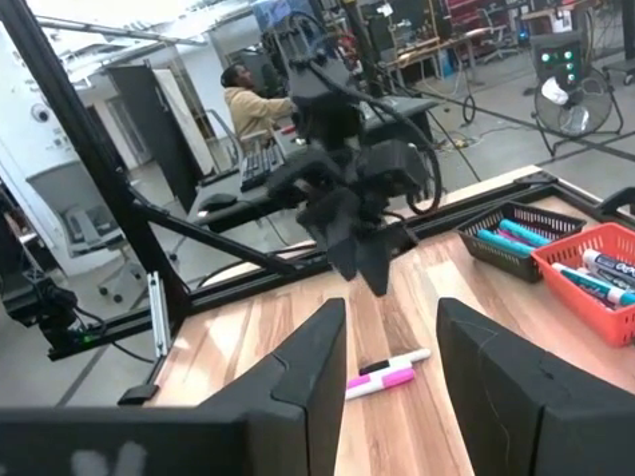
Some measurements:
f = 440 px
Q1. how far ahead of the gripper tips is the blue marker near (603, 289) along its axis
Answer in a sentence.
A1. Looking down the gripper's axis, the fingertips are behind the blue marker near (603, 289) by 32.5 centimeters.

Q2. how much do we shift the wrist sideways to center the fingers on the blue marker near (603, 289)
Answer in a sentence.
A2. To be in line with the blue marker near (603, 289), the fingertips should slide 26.4 centimeters right.

